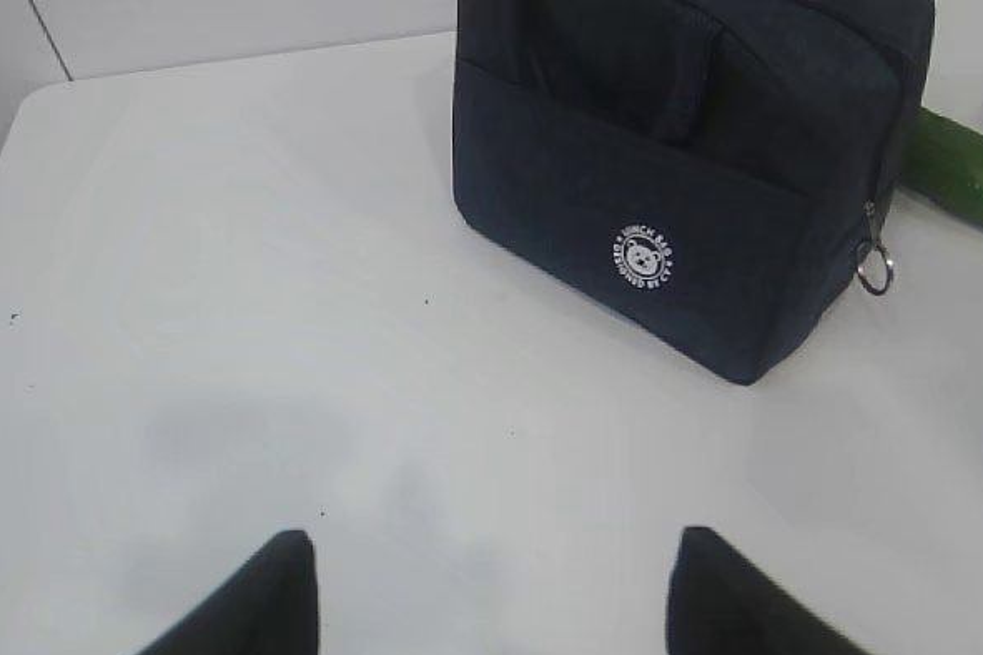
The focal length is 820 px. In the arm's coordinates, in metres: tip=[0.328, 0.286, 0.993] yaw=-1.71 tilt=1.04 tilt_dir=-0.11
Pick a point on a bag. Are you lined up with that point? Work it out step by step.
Bag: pixel (692, 167)
Where the gripper would land if lowered vertically: below the picture
Error right in the picture ~ 0.086 m
Error up in the picture ~ 0.249 m
Picture right, in the arm's axes = (cos(yaw), sin(yaw)) = (cos(-1.71), sin(-1.71)) = (-0.139, -0.990)
Picture up, in the arm's axes = (-sin(yaw), cos(yaw)) = (0.990, -0.139)
Move = error right * picture right + error up * picture up = 0.086 * (-0.139, -0.990) + 0.249 * (0.990, -0.139) = (0.235, -0.120) m
Goal = tip + move = (0.328, 0.286) + (0.235, -0.120) = (0.563, 0.166) m
Distance to move = sqrt(0.235**2 + (-0.120)**2) = 0.264 m
Lined up (within 0.02 m)? 0.264 >= 0.02, so no
